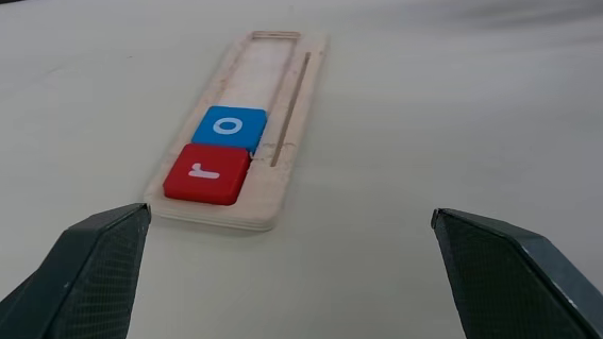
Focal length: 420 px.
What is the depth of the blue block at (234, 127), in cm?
23.0
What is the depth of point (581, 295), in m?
0.062
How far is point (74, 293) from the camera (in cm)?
6.3
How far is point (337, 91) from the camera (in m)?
0.261
